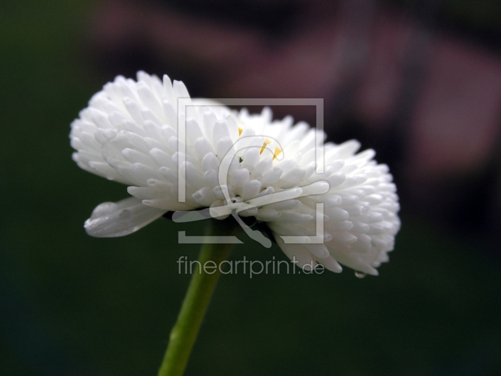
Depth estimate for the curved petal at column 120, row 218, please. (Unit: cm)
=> 8.0 cm
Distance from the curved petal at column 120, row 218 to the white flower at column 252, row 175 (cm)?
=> 1.7 cm
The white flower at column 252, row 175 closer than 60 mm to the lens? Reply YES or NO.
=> NO
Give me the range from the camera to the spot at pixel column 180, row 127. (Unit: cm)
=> 7.7 cm
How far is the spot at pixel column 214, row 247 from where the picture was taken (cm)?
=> 8.2 cm
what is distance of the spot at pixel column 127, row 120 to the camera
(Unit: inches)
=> 3.0 in
